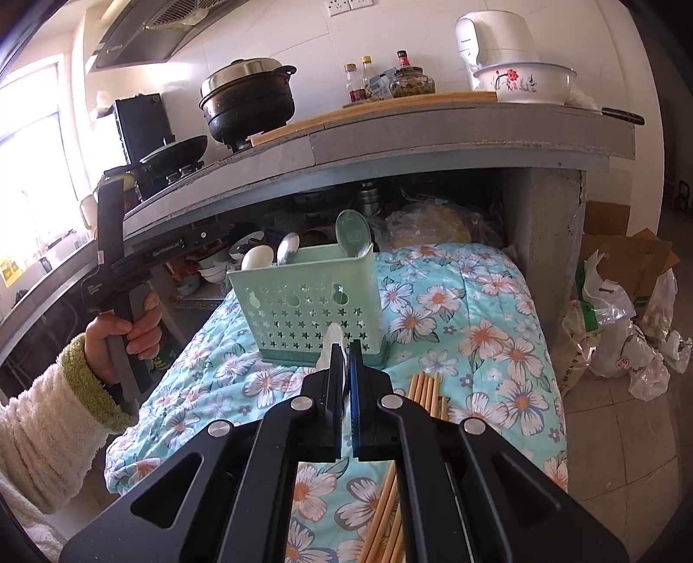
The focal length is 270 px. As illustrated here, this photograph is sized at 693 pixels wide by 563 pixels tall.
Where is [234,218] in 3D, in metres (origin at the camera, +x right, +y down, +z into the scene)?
(-0.574, -0.355, 1.286)

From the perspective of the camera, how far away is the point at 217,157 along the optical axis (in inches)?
43.26

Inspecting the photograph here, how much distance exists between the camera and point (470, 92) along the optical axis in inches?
11.75

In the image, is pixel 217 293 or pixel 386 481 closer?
pixel 386 481

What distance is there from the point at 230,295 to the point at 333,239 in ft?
1.270

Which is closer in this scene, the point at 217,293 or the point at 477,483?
the point at 477,483

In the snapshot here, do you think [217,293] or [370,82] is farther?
[217,293]

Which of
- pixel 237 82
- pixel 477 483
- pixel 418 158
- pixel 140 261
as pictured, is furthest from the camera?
pixel 237 82

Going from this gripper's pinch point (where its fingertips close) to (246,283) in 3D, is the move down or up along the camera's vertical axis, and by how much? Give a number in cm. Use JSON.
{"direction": "up", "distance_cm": 4.0}

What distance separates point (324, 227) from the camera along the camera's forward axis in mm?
907

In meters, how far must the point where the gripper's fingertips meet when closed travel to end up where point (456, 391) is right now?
0.188

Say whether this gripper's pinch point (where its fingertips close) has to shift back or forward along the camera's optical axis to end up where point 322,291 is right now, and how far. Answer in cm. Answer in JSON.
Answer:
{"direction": "forward", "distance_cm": 16.0}

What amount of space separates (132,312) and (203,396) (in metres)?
0.196

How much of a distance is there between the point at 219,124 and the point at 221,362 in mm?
630

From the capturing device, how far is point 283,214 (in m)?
0.985

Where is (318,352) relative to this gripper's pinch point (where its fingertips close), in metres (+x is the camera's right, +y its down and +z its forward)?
(-0.033, 0.049, 0.206)

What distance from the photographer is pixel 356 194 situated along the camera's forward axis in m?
0.907

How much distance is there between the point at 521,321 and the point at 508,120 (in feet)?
0.980

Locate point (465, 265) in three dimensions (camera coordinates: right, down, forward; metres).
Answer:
(0.221, -0.038, 0.445)

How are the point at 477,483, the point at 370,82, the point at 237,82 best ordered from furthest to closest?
1. the point at 370,82
2. the point at 237,82
3. the point at 477,483

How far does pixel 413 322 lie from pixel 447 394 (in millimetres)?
130

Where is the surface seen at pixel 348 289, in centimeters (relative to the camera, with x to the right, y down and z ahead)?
(0.5, 0.3, 27.9)

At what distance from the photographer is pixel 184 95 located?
0.924 m

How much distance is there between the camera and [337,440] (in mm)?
70

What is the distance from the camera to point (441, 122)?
1.079ft

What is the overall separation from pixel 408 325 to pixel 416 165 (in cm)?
27.2

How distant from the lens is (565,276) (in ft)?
1.426
